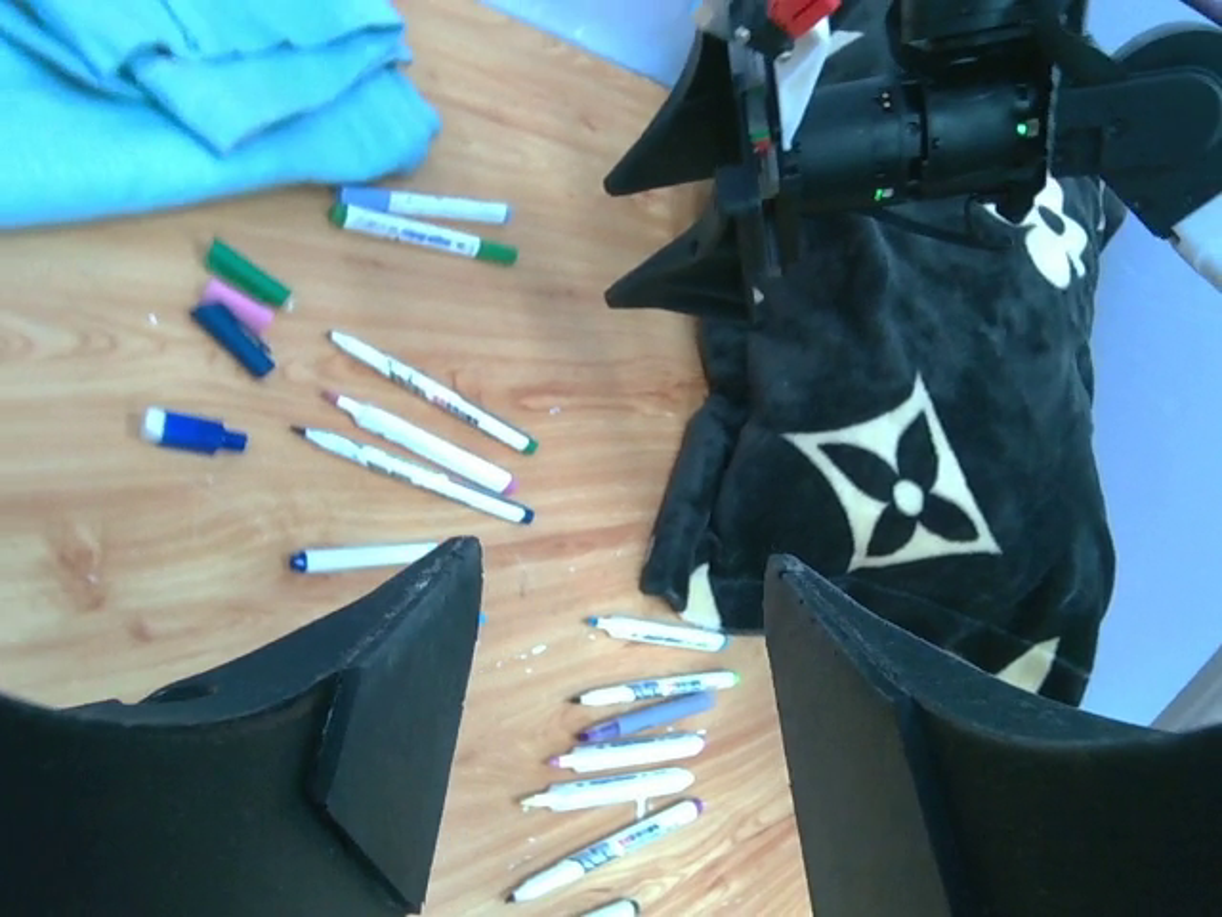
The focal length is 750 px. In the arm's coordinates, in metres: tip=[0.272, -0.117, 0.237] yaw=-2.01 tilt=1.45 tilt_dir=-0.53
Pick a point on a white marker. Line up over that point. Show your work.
White marker: pixel (625, 629)
Where the gripper would land: (281, 731)
Gap right in the picture ≈ 0.178 m
Gap up in the picture ≈ 0.086 m
Picture right, in the arm's axes = (cos(yaw), sin(yaw)) = (cos(-2.01), sin(-2.01)) = (-0.425, -0.905)
Picture up, in the arm's axes = (-sin(yaw), cos(yaw)) = (0.905, -0.425)
Move = gap right · picture right + gap up · picture up = 0.178 · (-0.425, -0.905) + 0.086 · (0.905, -0.425) = (0.002, -0.198) m
Target = tip + move = (0.272, -0.117) + (0.002, -0.198) = (0.274, -0.315) m
Length of the move = √(0.002² + (-0.198)²) = 0.198 m
Lined up before moving (within 0.02 m)? 0.198 ≥ 0.02, so no
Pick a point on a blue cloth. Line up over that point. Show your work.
Blue cloth: pixel (142, 104)
Where the gripper would land: (281, 731)
Gap right in the picture ≈ -0.138 m
Gap up in the picture ≈ 0.246 m
Picture right, in the arm's axes = (cos(yaw), sin(yaw)) = (cos(-2.01), sin(-2.01)) = (-0.425, -0.905)
Picture up, in the arm's axes = (-sin(yaw), cos(yaw)) = (0.905, -0.425)
Move = gap right · picture right + gap up · picture up = -0.138 · (-0.425, -0.905) + 0.246 · (0.905, -0.425) = (0.281, 0.020) m
Target = tip + move = (0.272, -0.117) + (0.281, 0.020) = (0.553, -0.097) m
Length of the move = √(0.281² + 0.020²) = 0.282 m
Lined up before moving (within 0.02 m)? 0.282 ≥ 0.02, so no
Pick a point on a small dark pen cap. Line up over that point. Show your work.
Small dark pen cap: pixel (214, 316)
Where the gripper would land: (281, 731)
Gap right in the picture ≈ -0.078 m
Gap up in the picture ≈ 0.168 m
Picture right, in the arm's axes = (cos(yaw), sin(yaw)) = (cos(-2.01), sin(-2.01)) = (-0.425, -0.905)
Picture up, in the arm's axes = (-sin(yaw), cos(yaw)) = (0.905, -0.425)
Move = gap right · picture right + gap up · picture up = -0.078 · (-0.425, -0.905) + 0.168 · (0.905, -0.425) = (0.185, -0.001) m
Target = tip + move = (0.272, -0.117) + (0.185, -0.001) = (0.457, -0.118) m
Length of the move = √(0.185² + (-0.001)²) = 0.185 m
Lined up before moving (within 0.02 m)? 0.185 ≥ 0.02, so no
